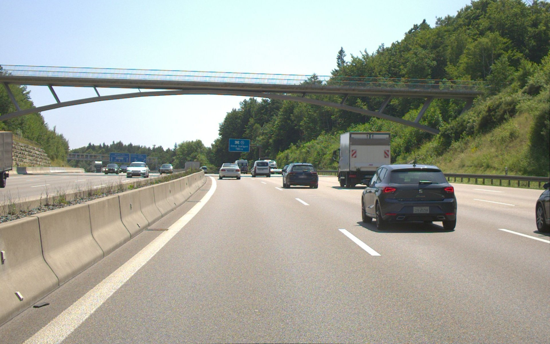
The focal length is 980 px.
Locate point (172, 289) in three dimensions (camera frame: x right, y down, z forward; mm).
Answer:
(-1175, 1403, 11427)

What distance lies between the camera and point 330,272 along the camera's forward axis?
13.3 m

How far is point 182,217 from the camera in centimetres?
2524

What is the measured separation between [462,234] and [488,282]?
321 inches

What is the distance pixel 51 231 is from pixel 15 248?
1726 mm

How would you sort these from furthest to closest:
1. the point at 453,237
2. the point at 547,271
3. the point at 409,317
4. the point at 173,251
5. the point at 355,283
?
1. the point at 453,237
2. the point at 173,251
3. the point at 547,271
4. the point at 355,283
5. the point at 409,317

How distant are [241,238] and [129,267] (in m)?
5.48

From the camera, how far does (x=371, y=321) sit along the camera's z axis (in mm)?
9368

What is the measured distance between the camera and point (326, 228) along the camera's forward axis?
21.8 metres

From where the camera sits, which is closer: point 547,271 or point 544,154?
point 547,271

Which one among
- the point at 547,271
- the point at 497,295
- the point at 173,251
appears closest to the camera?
the point at 497,295

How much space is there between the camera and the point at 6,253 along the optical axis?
9.56 meters

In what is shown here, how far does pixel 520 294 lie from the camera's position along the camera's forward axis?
36.8 ft

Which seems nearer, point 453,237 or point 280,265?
point 280,265

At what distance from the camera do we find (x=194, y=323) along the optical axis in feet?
29.7

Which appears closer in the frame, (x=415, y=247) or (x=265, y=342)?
(x=265, y=342)

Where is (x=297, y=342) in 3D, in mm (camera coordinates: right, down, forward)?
(205, 1441, 8182)

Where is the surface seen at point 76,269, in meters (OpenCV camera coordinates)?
(-2.45, 1.24, 12.20)

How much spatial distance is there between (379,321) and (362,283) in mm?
2780

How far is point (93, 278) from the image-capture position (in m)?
12.4

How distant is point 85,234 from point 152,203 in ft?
29.7

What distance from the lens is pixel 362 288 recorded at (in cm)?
1172

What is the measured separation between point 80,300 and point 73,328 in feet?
5.83
